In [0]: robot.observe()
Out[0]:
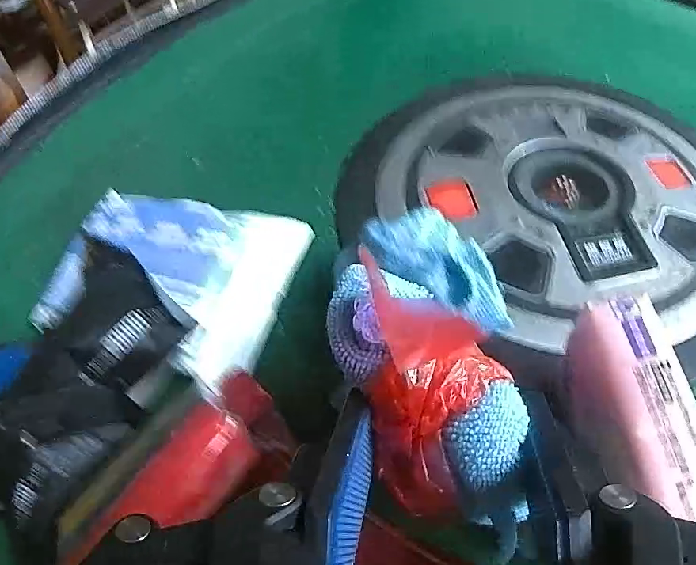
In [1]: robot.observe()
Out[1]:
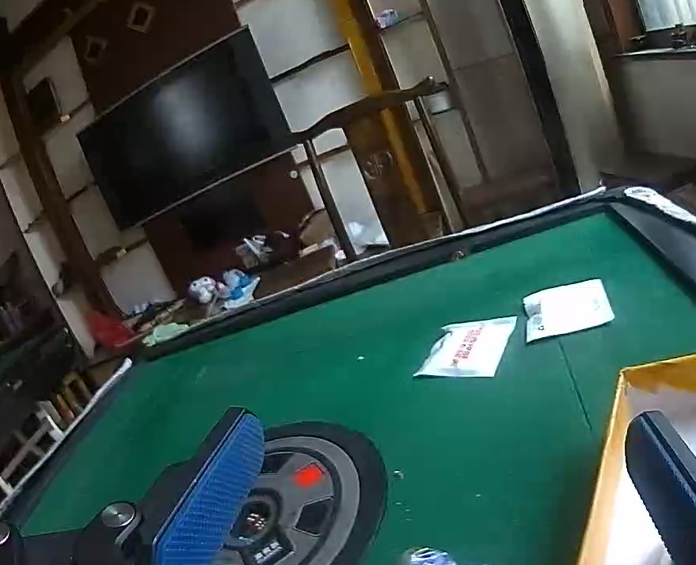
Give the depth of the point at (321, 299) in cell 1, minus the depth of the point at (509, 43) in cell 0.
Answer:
39 cm
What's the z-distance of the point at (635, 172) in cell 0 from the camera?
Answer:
Approx. 22 cm
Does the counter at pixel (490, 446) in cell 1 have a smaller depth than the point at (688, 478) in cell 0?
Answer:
No
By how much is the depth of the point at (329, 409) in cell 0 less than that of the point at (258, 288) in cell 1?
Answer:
237 cm
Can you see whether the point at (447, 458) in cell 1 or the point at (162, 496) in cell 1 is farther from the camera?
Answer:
The point at (447, 458) in cell 1
